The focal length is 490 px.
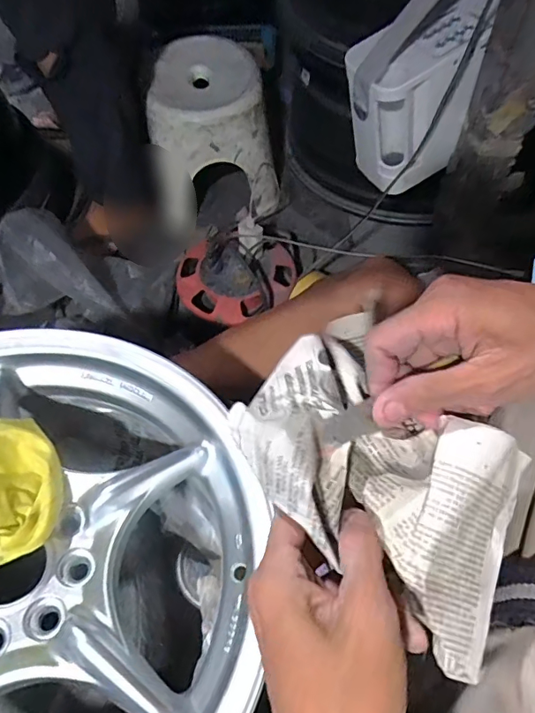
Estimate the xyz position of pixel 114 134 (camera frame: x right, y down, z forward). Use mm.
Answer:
(-242, -351, 778)

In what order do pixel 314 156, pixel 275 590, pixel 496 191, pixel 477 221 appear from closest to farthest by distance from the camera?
pixel 275 590, pixel 496 191, pixel 477 221, pixel 314 156

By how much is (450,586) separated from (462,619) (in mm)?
19

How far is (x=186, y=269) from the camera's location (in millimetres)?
848

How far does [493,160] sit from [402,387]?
1.428 feet

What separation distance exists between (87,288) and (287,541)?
1.942 ft

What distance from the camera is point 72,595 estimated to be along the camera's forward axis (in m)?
0.368

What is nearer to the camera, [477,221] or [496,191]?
[496,191]

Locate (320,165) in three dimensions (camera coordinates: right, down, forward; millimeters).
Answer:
(104, -379, 976)

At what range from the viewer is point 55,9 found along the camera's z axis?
636mm

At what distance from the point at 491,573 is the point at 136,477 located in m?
0.269

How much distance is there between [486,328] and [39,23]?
0.699 metres

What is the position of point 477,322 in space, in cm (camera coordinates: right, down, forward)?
(10.9, -1.8, 25.6)

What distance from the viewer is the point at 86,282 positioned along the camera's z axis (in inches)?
29.03

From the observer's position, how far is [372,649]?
0.679 ft

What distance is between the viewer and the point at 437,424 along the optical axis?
286mm

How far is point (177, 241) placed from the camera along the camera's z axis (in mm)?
953

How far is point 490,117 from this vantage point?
0.535 m

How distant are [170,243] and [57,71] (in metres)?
0.337

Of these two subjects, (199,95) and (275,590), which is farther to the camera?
(199,95)

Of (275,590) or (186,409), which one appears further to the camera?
(186,409)

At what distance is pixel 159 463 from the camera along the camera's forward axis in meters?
0.422

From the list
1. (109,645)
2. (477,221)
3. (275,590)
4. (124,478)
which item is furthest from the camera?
(477,221)
